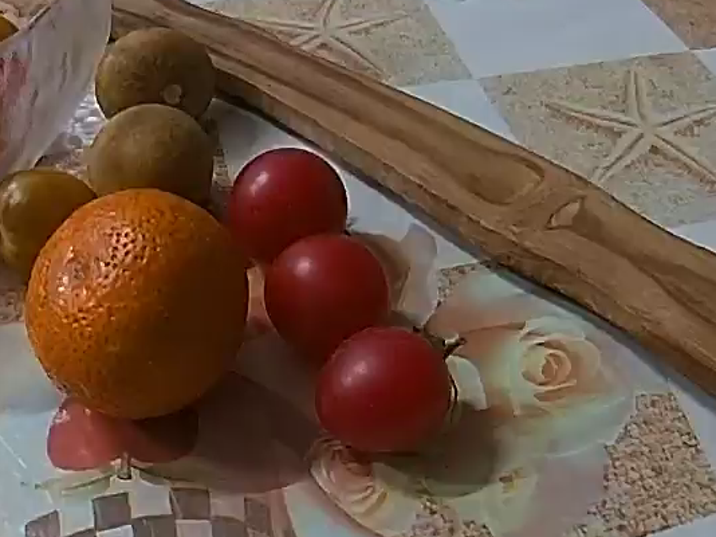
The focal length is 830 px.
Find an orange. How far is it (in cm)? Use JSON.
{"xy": [138, 287], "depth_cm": 11.8}
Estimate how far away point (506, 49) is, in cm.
20.7
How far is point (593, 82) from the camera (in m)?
0.20
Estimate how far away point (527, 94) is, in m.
0.19
